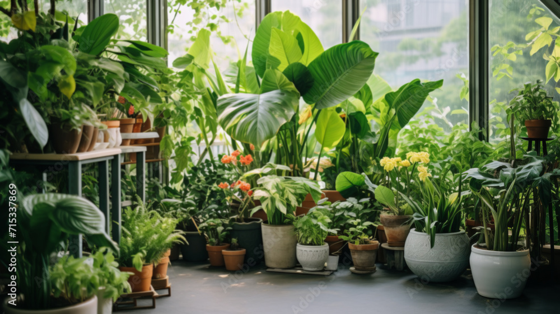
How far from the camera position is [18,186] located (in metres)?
1.97

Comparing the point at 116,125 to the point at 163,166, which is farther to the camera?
the point at 163,166

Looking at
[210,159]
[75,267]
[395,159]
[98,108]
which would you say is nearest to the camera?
[75,267]

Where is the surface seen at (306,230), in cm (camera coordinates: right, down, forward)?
(17, 49, 325)

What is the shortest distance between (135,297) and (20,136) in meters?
1.02

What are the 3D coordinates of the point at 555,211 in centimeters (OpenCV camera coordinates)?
(179, 35, 317)

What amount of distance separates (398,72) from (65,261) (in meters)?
3.13

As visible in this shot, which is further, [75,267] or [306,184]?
[306,184]

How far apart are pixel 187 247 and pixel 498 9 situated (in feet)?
9.71

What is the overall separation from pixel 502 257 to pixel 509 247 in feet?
0.39

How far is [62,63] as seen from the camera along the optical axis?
186cm

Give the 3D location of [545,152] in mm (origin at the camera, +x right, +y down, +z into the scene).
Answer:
(1649, -28, 3027)

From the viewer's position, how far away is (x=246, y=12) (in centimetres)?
439

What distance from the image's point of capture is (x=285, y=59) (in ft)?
11.8

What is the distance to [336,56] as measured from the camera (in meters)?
3.42

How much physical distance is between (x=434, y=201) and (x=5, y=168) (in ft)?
8.02

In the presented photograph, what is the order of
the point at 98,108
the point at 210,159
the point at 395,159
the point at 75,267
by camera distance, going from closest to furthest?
1. the point at 75,267
2. the point at 98,108
3. the point at 395,159
4. the point at 210,159

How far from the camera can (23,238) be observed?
6.10ft

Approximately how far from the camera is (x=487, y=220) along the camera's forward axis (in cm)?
300

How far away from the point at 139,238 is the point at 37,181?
0.64 metres

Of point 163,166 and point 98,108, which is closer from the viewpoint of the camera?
point 98,108

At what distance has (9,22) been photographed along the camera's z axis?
261cm

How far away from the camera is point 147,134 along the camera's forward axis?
9.90 ft
